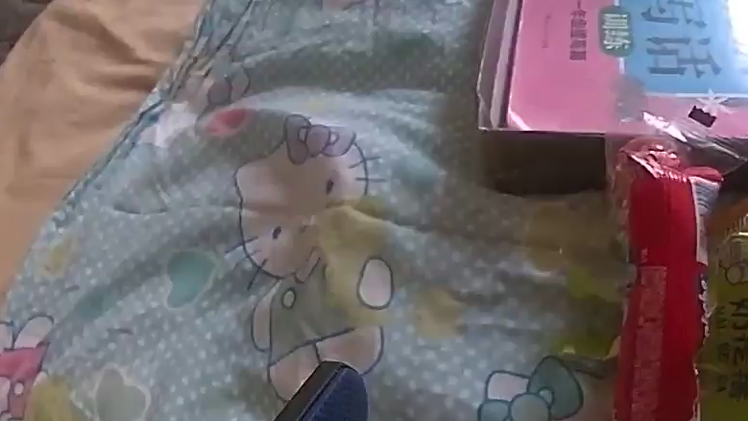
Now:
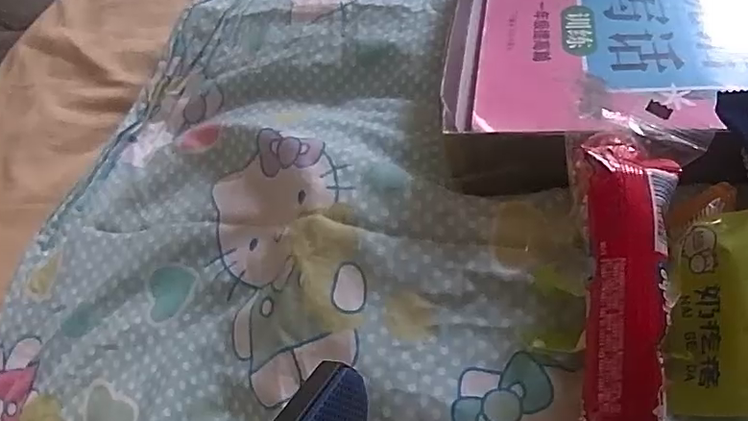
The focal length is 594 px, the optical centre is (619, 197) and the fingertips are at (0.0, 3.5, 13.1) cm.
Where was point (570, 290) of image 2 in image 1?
[603, 296]
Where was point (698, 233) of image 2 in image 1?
[736, 243]
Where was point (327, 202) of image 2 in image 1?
[356, 193]
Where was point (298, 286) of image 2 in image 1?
[322, 279]
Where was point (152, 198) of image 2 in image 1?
[173, 180]
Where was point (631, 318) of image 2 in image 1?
[669, 327]
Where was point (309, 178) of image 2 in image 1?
[338, 168]
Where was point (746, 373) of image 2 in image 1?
out of view
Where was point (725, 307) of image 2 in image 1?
out of view
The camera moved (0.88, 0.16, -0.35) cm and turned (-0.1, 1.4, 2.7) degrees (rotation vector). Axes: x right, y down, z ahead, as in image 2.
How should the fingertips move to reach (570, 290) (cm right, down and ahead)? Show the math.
In image 1: (603, 296)
Lens distortion: small
Without the rotation = (603, 296) rotated by (0.1, -1.4, -2.7) degrees = (593, 296)
Parallax in x = 593 − 570 = 23 px
Pixels from centre = 593 − 619 = -26 px
Depth = (focal length × move right − pixels from centre × move ahead) ÷ parallax = (594 × 0.88 − (-26) × (-0.35)) ÷ 23 = (522.72 − 9.1) ÷ 23 = 513.62 ÷ 23 = 22.3 cm
Right of the camera = (x − centre x) × depth ÷ focal length = (570 − 619) × 22.3 ÷ 594 = -1.8 cm
Down from the camera = (y − centre y) × depth ÷ focal length = (290 − 197) × 22.3 ÷ 594 = 3.5 cm
Offset = (right, down, depth) − fingertips = (-1.8, 3.5, 22.3) − (0.0, 3.5, 13.1) = (-1.8, 0.0, 9.2) cm
Between the fingers? no
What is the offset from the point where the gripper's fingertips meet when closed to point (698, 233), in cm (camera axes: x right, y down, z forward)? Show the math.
In image 1: (736, 243)
Lens distortion: small
Without the rotation = (736, 243) rotated by (0.1, -1.4, -2.7) degrees = (723, 237)
Parallax in x = 723 − 698 = 25 px
Pixels from centre = 723 − 619 = 104 px
Depth = (focal length × move right − pixels from centre × move ahead) ÷ parallax = (594 × 0.88 − 104 × (-0.35)) ÷ 25 = (522.72 − (-36.4)) ÷ 25 = 559.12 ÷ 25 = 22.4 cm
Right of the camera = (x − centre x) × depth ÷ focal length = (698 − 619) × 22.4 ÷ 594 = 3.0 cm
Down from the camera = (y − centre y) × depth ÷ focal length = (233 − 197) × 22.4 ÷ 594 = 1.4 cm
Offset = (right, down, depth) − fingertips = (3.0, 1.4, 22.4) − (0.0, 3.5, 13.1) = (3.0, -2.1, 9.3) cm
Between the fingers? no
